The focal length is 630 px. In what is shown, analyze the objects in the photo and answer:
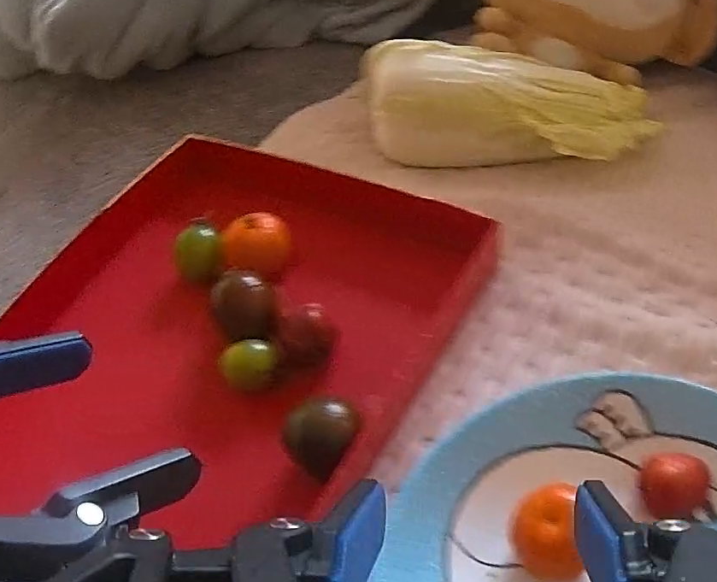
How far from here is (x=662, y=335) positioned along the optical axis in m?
0.297

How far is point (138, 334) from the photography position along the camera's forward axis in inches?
14.33

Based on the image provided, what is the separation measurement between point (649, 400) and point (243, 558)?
227mm

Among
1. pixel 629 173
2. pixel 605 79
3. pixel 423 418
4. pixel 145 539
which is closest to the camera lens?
pixel 145 539

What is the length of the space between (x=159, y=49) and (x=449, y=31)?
0.282m

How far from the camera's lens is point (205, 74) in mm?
605

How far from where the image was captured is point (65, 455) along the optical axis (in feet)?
1.034

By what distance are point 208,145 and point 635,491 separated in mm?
346

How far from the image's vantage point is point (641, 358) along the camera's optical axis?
0.966 ft

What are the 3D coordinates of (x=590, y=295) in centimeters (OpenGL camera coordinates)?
(12.4, -0.1, -32.6)

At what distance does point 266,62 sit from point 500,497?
0.485 metres

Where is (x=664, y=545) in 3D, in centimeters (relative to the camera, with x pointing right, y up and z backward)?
(4.7, -4.0, -8.7)

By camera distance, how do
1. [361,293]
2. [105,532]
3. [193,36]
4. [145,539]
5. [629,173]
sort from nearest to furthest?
1. [145,539]
2. [105,532]
3. [361,293]
4. [629,173]
5. [193,36]

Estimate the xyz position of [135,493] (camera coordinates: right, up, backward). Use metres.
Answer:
(-0.066, -0.056, -0.169)

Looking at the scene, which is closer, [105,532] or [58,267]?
[105,532]

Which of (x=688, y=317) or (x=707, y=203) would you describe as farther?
(x=707, y=203)

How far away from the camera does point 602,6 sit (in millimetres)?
404

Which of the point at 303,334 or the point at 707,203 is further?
the point at 707,203

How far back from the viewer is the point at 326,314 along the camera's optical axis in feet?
1.149

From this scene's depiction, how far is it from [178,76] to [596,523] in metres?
0.619

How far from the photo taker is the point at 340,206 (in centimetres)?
39.7

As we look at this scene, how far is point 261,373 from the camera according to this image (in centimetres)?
31.0

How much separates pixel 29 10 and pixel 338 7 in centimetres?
35.4
